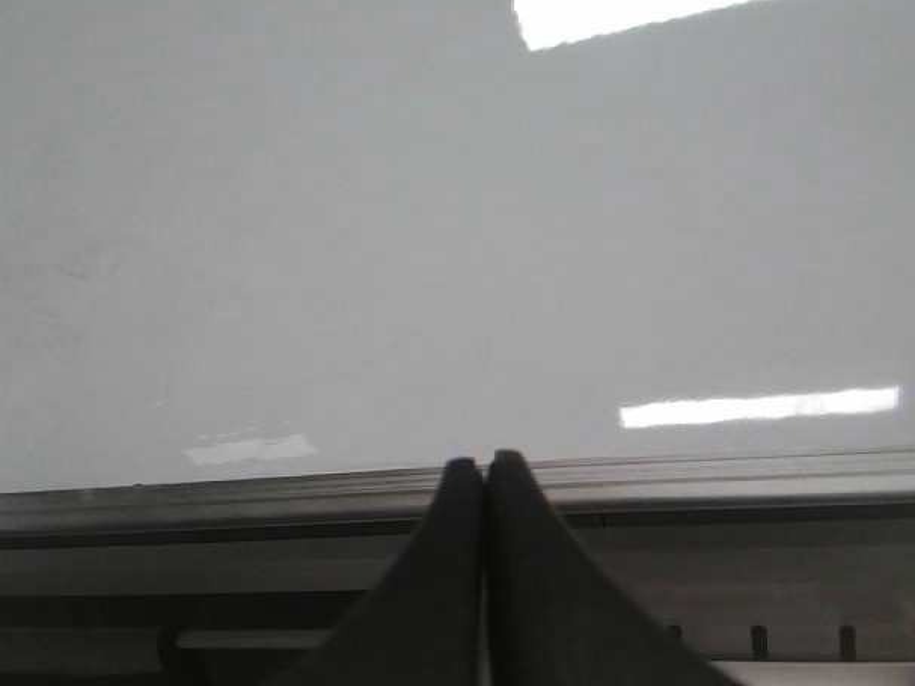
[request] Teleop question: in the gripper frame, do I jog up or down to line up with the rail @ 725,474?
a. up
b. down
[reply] b. down
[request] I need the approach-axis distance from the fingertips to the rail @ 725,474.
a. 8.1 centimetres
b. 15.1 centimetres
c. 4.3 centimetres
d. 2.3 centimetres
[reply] b. 15.1 centimetres
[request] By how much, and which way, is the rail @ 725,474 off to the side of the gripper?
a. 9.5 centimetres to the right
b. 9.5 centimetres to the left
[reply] a. 9.5 centimetres to the right
